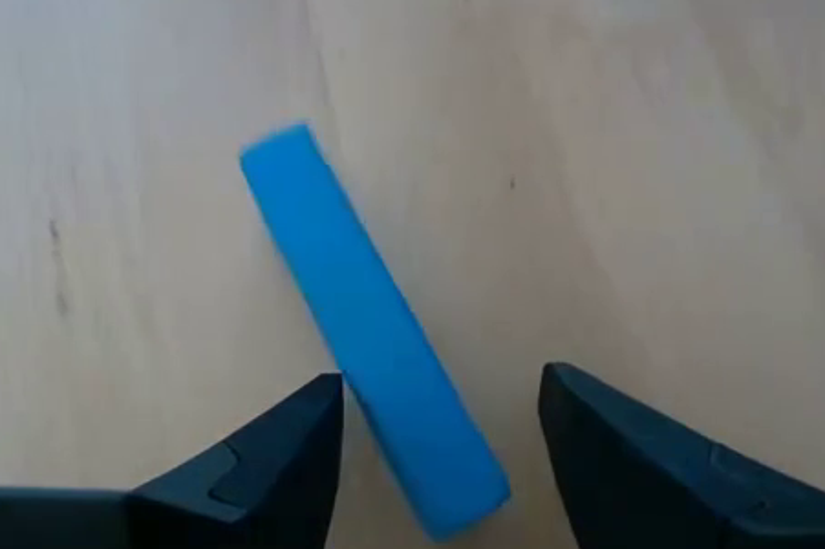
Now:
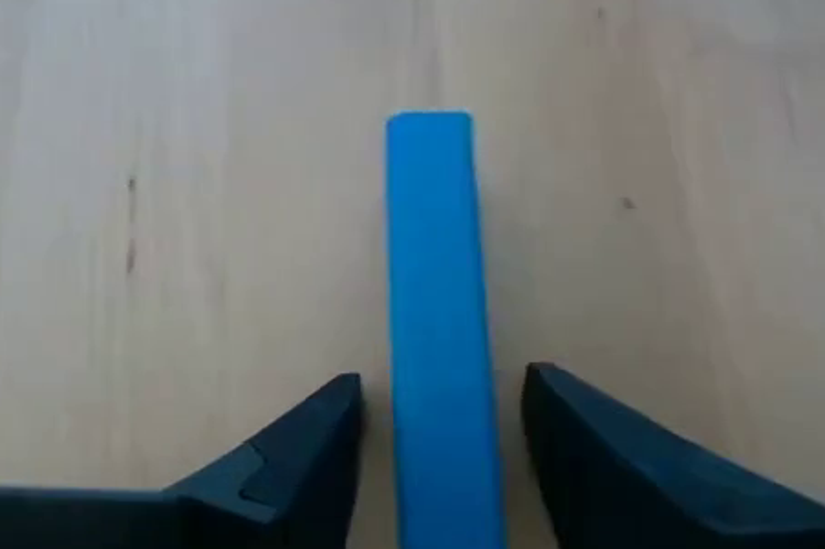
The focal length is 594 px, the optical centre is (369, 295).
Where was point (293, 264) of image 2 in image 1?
[211, 269]
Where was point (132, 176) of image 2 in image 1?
[52, 216]
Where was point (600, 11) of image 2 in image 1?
[464, 5]
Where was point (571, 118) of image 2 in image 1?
[450, 102]
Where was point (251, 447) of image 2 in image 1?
on the gripper
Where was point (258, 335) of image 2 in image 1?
[187, 339]
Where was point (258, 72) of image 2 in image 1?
[158, 100]
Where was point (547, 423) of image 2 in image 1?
on the gripper
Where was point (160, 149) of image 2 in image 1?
[73, 182]
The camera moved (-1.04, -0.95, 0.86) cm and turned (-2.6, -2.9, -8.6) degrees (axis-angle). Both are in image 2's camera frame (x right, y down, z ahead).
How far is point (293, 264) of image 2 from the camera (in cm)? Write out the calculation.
Same point in image 1: (211, 269)
Lens distortion: small
With the camera's turn undone = (211, 269) rotated by (2.6, 2.9, 8.6) degrees = (250, 222)
Parallax in x = 250 - 293 = -43 px
Pixels from centre = 250 - 369 = -119 px
Depth = (focal length * move right - pixels from centre * move ahead) / parallax = (594 * (-1.04) - (-119) * 0.86) / (-43) = (-617.76 - (-102.34)) / (-43) = -515.42 / (-43) = 12.0 cm
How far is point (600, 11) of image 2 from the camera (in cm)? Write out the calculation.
Same point in image 1: (464, 5)
Lens distortion: small
With the camera's turn undone = (464, 5) rotated by (2.6, 2.9, 8.6) degrees = (544, -12)
Parallax in x = 544 - 600 = -56 px
Pixels from centre = 544 - 369 = 175 px
Depth = (focal length * move right - pixels from centre * move ahead) / parallax = (594 * (-1.04) - 175 * 0.86) / (-56) = (-617.76 - 150.5) / (-56) = -768.26 / (-56) = 13.7 cm
